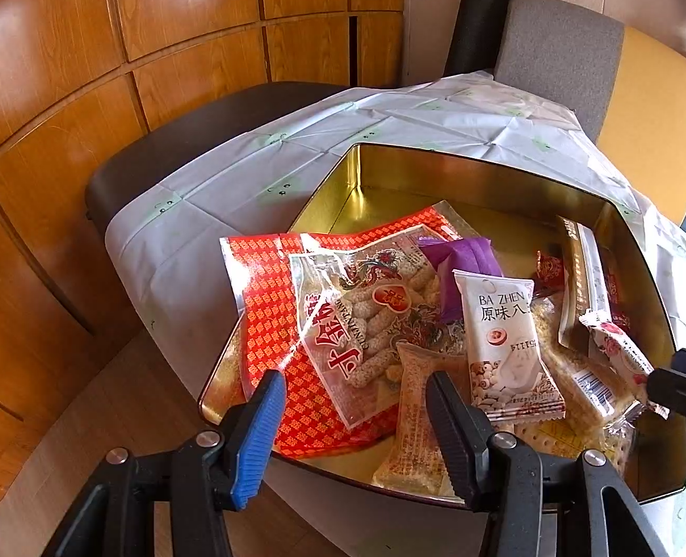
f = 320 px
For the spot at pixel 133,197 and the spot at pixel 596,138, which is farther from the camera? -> It's the spot at pixel 596,138.
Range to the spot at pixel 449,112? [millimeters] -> The camera is 480mm from the spot at pixel 449,112.
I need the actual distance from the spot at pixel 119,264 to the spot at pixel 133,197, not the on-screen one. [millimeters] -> Roughly 120mm in a straight line.
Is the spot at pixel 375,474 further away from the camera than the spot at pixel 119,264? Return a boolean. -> false
